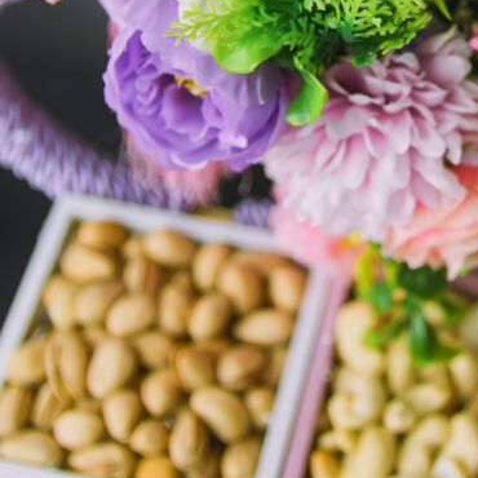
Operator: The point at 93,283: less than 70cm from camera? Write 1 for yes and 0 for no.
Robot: 1
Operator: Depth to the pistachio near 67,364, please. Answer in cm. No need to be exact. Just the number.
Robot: 50
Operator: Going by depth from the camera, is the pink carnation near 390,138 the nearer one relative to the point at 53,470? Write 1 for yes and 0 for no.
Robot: 1
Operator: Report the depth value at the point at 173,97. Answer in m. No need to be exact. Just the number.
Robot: 0.38
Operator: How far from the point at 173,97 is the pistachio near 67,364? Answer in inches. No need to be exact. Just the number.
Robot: 6
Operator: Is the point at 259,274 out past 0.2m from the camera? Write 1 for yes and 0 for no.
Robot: 1
